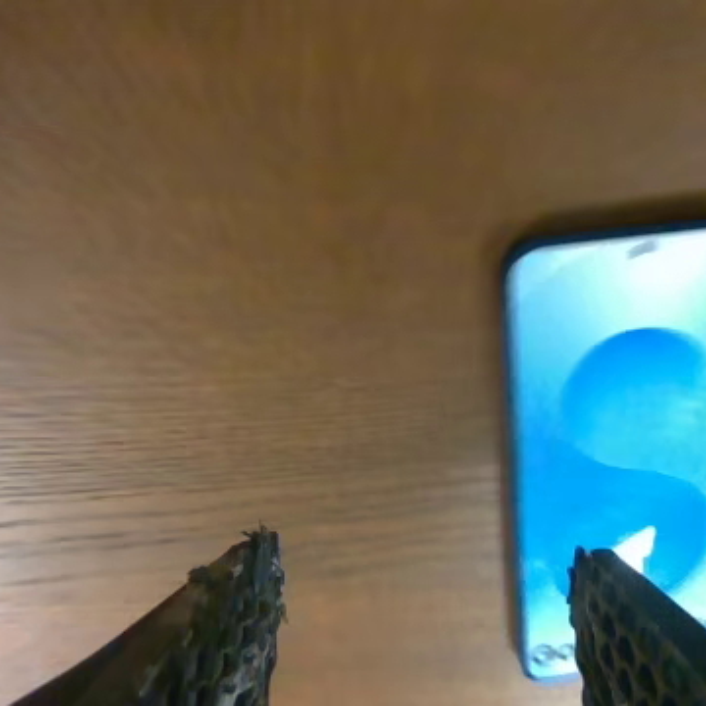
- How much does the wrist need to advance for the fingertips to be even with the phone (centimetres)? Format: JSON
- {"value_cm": 9.4}
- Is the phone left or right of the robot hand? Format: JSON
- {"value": "right"}
